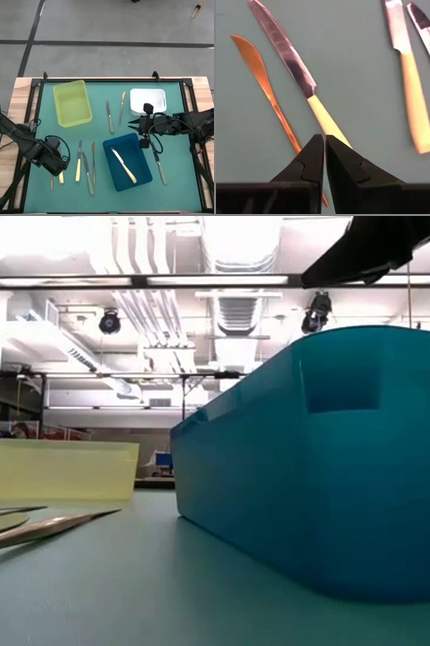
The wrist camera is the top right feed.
Q: What depth does the camera see the silver-bladed knife near (287, 56) at?
A: Approximately 0.194 m.
Q: What's the distance from my viewpoint to point (361, 13)?
A: Approximately 0.193 m.
Q: Q: distance between the silver-bladed knife near (287, 56) and the thin gold knife near (260, 69)?
A: Approximately 0.030 m.
Q: Distance from camera to point (233, 133): does it exceed 0.5 m? (yes/no)
A: No.
Q: From point (342, 133), how far is point (232, 129)?
A: Approximately 0.125 m.
Q: What distance separates the thin gold knife near (260, 69) from the camera?
A: Approximately 0.194 m.
